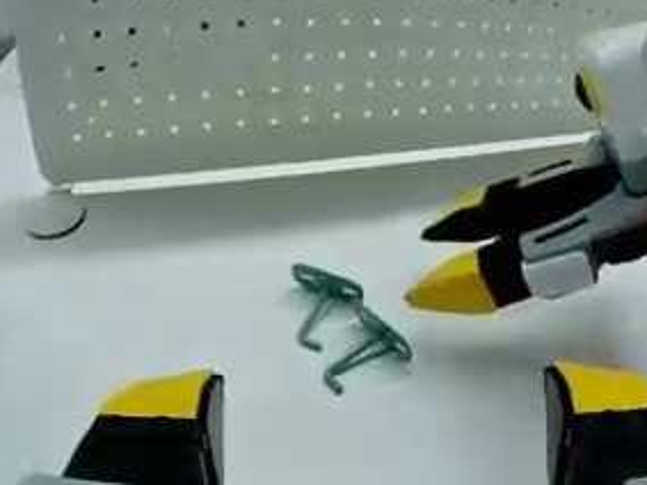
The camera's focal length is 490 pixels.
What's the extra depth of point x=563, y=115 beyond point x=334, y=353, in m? Approximately 0.195 meters.
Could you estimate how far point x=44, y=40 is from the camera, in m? Approximately 0.274 meters.
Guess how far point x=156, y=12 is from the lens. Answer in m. Approximately 0.287 meters.
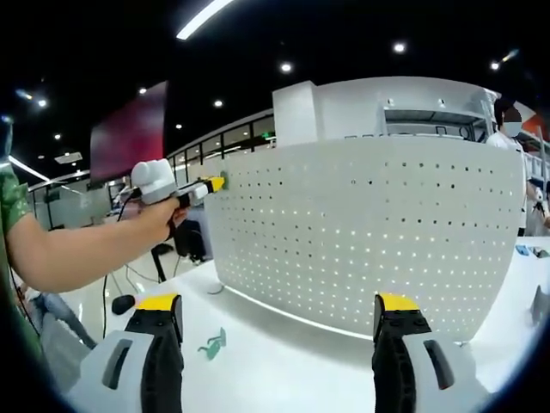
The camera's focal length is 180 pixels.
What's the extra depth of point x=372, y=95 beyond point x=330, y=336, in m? Approximately 1.684 meters.
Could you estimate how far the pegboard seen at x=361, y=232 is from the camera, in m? Approximately 0.255 meters.
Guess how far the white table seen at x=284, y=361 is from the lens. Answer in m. Approximately 0.254 meters.
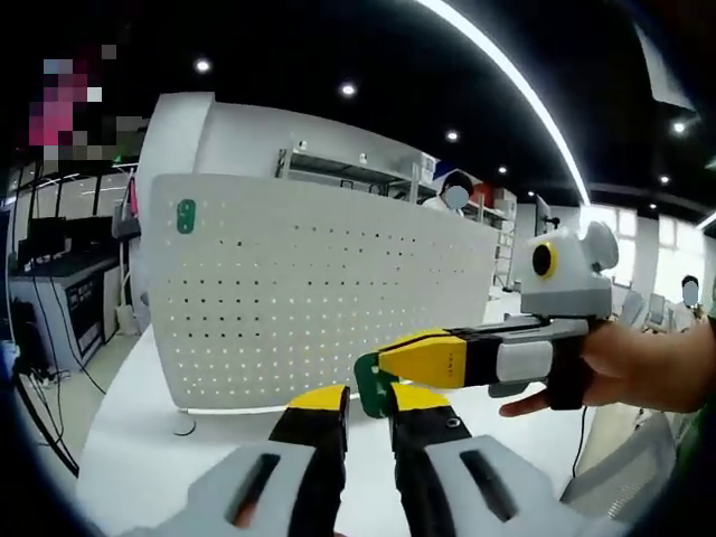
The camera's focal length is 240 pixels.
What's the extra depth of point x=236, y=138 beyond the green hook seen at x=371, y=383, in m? Approximately 1.955 meters.
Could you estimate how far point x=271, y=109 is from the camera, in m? Approximately 2.187 meters.
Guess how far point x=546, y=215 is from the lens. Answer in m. Approximately 1.649 meters.
